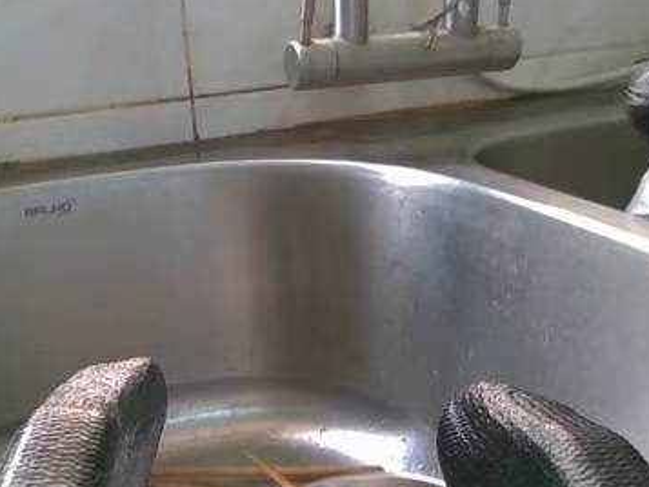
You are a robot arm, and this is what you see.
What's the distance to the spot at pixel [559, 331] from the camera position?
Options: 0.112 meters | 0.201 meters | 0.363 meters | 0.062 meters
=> 0.363 meters
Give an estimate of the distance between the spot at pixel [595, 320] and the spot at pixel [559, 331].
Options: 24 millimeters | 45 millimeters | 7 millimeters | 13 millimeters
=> 24 millimeters
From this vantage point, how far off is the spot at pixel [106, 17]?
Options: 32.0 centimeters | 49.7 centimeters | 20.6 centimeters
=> 49.7 centimeters
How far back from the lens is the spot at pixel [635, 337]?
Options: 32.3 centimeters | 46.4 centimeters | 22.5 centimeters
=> 32.3 centimeters
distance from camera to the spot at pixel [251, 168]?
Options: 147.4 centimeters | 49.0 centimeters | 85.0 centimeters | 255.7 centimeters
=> 49.0 centimeters
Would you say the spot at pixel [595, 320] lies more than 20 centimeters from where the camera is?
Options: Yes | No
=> Yes
